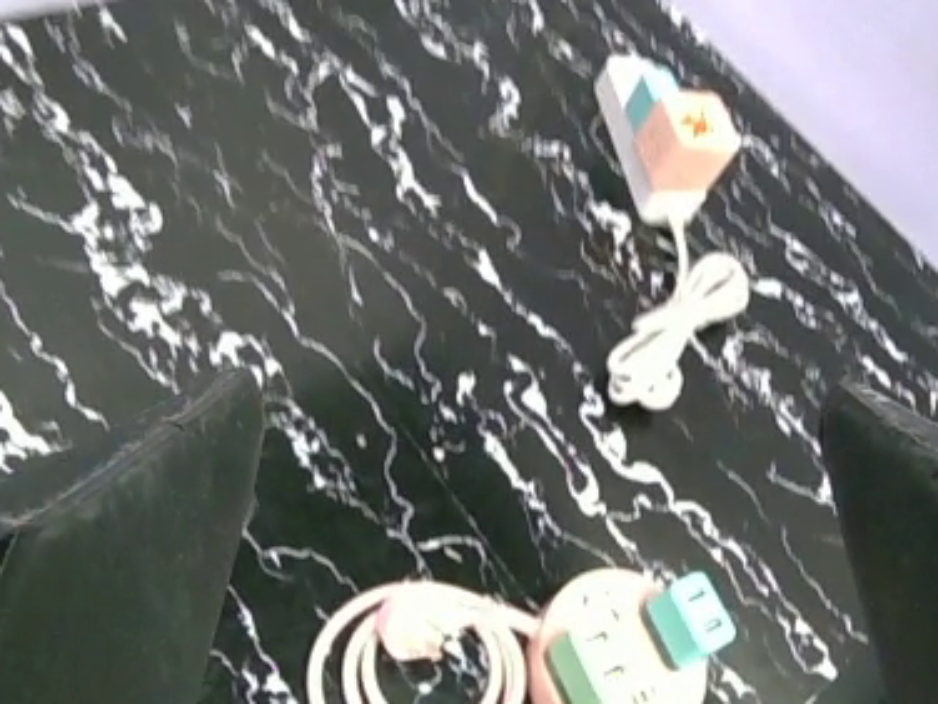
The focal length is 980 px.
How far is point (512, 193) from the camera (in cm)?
76.3
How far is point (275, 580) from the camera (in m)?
0.533
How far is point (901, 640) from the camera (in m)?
0.117
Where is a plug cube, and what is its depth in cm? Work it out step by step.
Pixel: (687, 620)
Opposite edges: (669, 588), (707, 655)
Apparent size = √((707 - 669)² + (655 - 588)²) = 77 px
Real size ≈ 4.0 cm
Depth = focal length · real size / apparent size = 980 · 4.0 / 77 = 50.9 cm
